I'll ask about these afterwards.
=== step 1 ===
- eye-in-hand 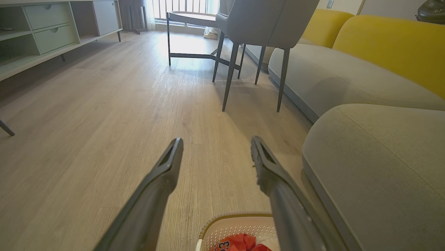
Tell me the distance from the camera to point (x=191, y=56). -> 163.3 centimeters
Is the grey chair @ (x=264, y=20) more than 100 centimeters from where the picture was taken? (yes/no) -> no
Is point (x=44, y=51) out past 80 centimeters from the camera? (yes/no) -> yes
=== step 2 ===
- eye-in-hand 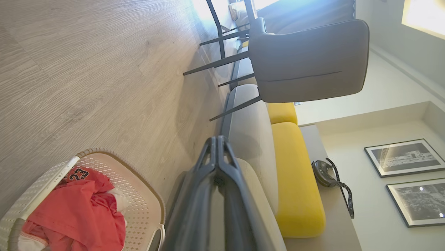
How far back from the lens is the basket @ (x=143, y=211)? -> 48.0 centimeters
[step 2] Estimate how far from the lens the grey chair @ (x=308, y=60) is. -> 85.8 centimeters
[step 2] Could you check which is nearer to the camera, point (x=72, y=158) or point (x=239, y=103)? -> point (x=72, y=158)
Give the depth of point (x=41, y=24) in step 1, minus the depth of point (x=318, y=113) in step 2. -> -126.6 centimeters
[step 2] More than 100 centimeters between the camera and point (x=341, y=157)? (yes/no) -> yes
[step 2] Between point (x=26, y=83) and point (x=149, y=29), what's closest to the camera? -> point (x=26, y=83)
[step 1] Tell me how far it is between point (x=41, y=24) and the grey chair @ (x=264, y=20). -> 145.4 centimeters
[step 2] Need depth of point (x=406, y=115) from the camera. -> 217.2 centimeters
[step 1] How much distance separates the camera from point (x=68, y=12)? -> 127.6 centimeters
